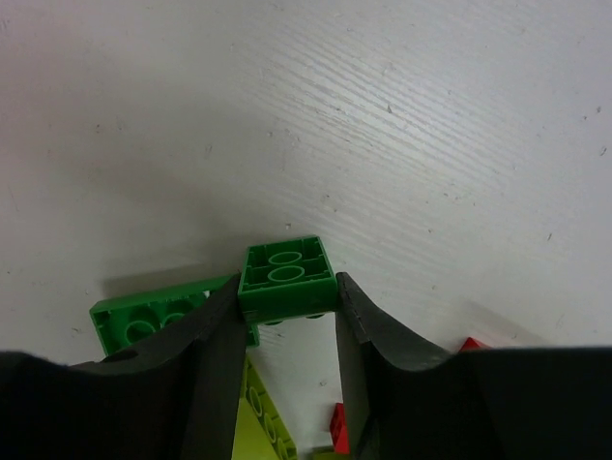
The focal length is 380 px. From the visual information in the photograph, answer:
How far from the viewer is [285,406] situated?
0.190 metres

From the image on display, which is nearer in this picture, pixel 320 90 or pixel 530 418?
pixel 530 418

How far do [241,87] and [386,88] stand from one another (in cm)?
5.8

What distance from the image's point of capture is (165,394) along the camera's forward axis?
58mm

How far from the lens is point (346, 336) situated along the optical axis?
0.331 feet

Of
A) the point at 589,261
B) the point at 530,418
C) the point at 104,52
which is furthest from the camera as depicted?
the point at 589,261

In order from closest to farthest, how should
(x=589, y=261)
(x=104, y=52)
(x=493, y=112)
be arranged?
(x=104, y=52)
(x=493, y=112)
(x=589, y=261)

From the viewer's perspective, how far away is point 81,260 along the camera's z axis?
160 millimetres

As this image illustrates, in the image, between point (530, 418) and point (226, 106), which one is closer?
point (530, 418)

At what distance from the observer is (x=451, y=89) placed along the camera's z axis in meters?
0.158

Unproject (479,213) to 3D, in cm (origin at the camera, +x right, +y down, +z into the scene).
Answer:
(7.9, -0.7, 17.4)

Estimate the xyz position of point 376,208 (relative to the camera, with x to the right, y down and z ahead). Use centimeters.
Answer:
(3.1, -0.9, 16.8)

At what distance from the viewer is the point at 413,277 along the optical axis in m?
0.179

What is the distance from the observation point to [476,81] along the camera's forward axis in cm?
15.8

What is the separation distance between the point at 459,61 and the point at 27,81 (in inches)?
6.57

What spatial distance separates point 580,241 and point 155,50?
207mm

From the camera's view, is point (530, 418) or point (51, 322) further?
point (51, 322)

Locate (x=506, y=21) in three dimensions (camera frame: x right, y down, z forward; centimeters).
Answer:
(8.1, -8.4, 15.3)

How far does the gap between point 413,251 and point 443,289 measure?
1.01 inches

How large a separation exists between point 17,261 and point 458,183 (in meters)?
0.191

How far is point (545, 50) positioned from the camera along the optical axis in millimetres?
158

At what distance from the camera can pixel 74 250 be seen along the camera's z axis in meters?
0.158

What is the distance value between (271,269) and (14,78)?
0.118m
